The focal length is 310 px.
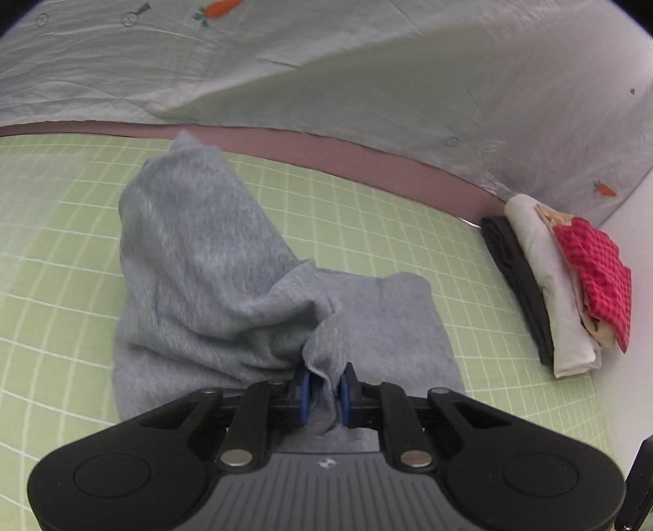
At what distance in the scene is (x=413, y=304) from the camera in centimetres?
32.9

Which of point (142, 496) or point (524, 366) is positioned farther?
point (524, 366)

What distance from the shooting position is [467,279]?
1.508 feet

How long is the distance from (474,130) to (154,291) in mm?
551

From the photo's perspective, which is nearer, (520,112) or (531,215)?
(520,112)

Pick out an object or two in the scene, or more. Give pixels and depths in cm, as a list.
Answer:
- green grid mat (367, 213): 45.2 cm
- grey drawstring garment (196, 253): 13.3 cm

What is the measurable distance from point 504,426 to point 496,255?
566 mm

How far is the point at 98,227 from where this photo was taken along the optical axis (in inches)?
10.26

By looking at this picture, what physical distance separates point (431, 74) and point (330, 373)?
0.457 metres

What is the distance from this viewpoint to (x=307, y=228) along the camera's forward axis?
0.379 metres

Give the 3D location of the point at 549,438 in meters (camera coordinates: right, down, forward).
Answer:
(0.057, 0.036, 0.056)

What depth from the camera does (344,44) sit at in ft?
0.976

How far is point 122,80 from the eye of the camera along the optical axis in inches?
11.81

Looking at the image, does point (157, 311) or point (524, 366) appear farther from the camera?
point (524, 366)

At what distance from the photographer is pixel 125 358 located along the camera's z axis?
165mm

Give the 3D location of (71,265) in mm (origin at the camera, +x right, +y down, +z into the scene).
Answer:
(-256, -32, 225)

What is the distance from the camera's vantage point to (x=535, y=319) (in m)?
0.443

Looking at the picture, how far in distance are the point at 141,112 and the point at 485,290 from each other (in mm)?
634
